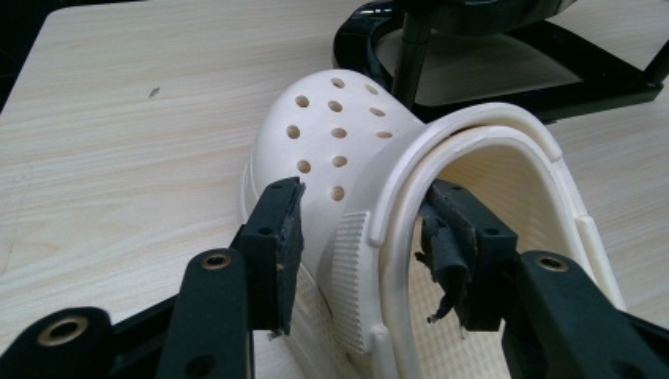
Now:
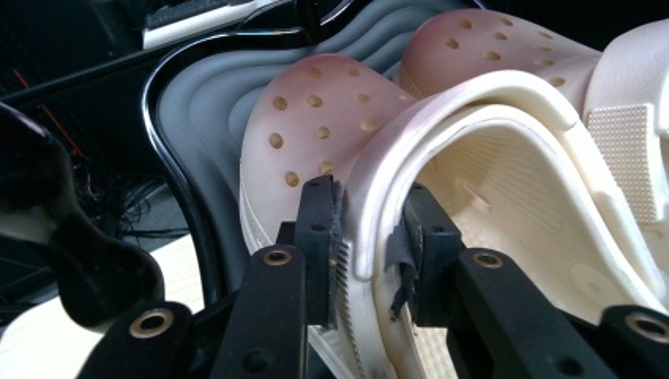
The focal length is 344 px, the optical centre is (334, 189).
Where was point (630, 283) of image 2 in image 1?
out of view
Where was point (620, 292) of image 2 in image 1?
out of view
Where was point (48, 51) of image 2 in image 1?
out of view
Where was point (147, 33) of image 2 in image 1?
out of view
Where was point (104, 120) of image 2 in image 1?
out of view
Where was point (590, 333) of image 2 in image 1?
on the gripper
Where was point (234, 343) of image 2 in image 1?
on the gripper
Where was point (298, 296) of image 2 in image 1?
on the gripper
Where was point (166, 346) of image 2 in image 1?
on the gripper
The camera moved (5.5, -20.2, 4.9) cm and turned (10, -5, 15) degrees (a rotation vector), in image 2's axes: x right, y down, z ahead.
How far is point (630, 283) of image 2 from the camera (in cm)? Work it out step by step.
Match in image 1: out of view, so can't triangulate
Depth ≈ 9.9 cm
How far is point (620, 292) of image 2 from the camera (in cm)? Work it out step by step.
Match in image 1: out of view, so can't triangulate
Depth ≈ 10.5 cm
